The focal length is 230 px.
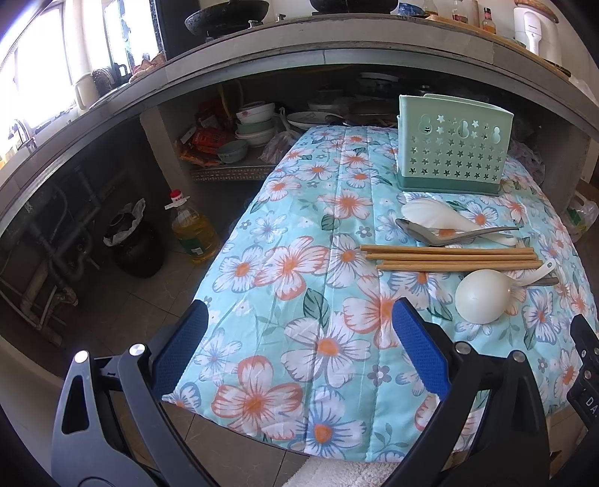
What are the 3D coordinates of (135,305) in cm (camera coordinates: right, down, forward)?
(-75.6, 30.7, 82.0)

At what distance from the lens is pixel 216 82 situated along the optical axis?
0.491m

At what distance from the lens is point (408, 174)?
0.304 m

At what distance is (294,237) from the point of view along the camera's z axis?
262mm

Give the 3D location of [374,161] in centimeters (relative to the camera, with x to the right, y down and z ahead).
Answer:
(12.8, -13.5, 37.5)

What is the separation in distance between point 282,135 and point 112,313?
1.113 m

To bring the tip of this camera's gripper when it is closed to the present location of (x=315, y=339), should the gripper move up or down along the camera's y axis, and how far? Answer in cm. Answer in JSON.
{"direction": "down", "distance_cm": 4.7}

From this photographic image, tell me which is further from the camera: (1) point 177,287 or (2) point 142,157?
(2) point 142,157

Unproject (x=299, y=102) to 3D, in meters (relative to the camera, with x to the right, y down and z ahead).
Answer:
(-0.008, -0.638, 0.948)

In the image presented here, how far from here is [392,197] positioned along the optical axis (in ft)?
0.991

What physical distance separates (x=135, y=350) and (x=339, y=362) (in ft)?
0.472

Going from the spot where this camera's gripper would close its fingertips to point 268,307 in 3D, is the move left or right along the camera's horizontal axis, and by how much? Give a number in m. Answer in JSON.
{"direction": "left", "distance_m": 0.029}

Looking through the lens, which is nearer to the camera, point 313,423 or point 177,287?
point 313,423

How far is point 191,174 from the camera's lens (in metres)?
0.793

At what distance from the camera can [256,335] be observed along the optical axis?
18.1 centimetres

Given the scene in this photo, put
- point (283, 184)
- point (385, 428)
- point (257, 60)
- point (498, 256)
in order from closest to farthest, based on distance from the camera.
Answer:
point (385, 428) < point (498, 256) < point (283, 184) < point (257, 60)

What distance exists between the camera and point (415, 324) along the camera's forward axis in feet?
0.279

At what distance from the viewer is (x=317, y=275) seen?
0.218 meters

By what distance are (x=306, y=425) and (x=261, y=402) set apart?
40mm

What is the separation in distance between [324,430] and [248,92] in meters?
1.249

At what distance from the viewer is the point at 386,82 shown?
0.660 m

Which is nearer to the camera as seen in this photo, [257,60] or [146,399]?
[146,399]

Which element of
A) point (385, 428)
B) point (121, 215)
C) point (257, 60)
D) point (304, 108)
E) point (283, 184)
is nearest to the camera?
point (385, 428)

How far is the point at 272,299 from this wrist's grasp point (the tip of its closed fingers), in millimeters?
82

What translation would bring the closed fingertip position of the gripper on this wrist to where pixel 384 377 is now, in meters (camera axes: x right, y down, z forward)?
(0.063, 0.071, 0.013)

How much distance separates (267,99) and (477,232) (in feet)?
3.602

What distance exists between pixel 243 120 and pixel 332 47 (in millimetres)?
494
